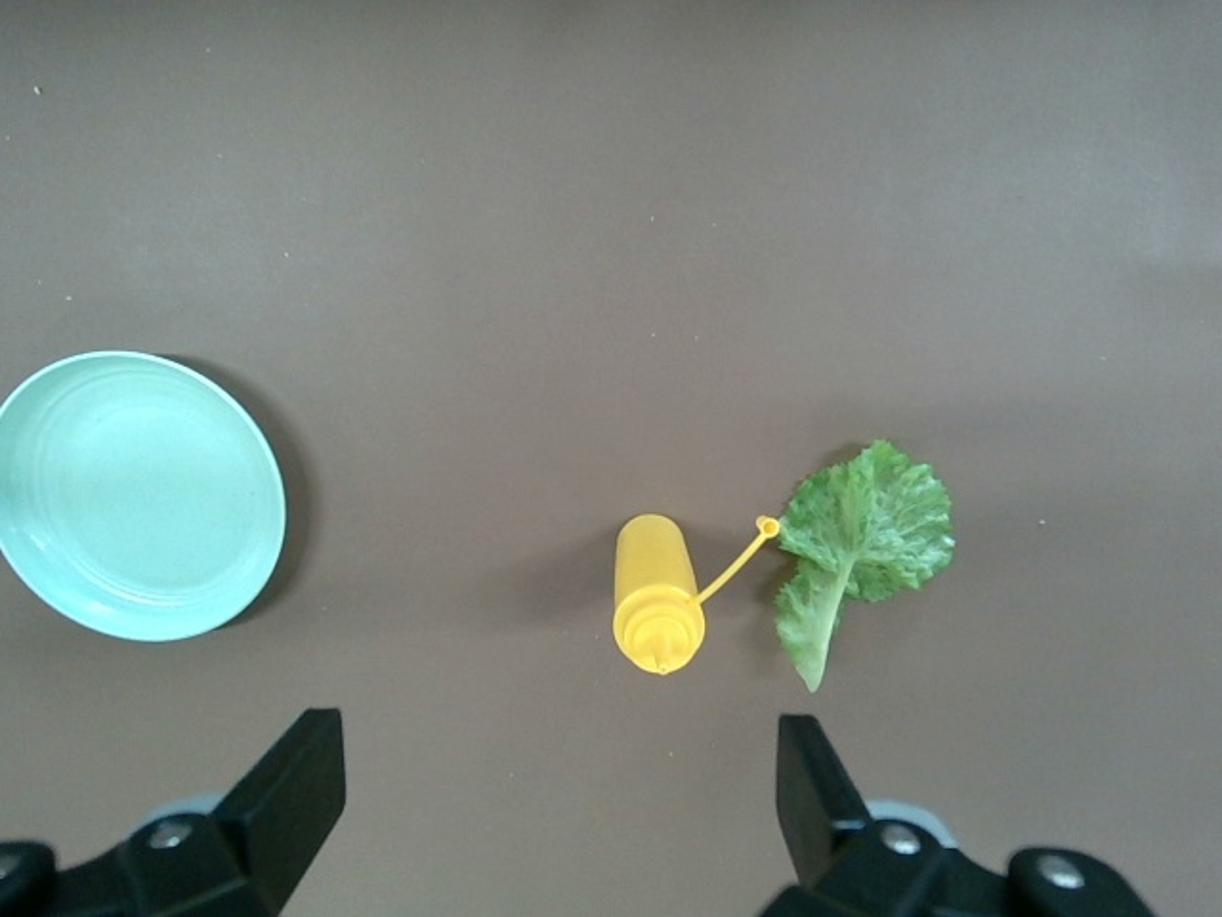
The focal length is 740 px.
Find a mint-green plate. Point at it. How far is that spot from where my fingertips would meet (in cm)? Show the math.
Where the fingertips would meet: pixel (567, 730), depth ≈ 16.4 cm
Mint-green plate: pixel (142, 488), depth ≈ 50.4 cm
Forward = object depth - fingertip depth = 50.4 - 16.4 = 34.0 cm
Right of the fingertips ≈ -31.5 cm
Down from the fingertips ≈ -4.1 cm
Distance = sqrt(forward^2 + right^2 + down^2) = sqrt(34.0^2 + (-31.5)^2 + (-4.1)^2) = 46.5 cm
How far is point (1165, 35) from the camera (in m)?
0.45
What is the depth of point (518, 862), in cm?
57.4
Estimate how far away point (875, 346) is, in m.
0.49
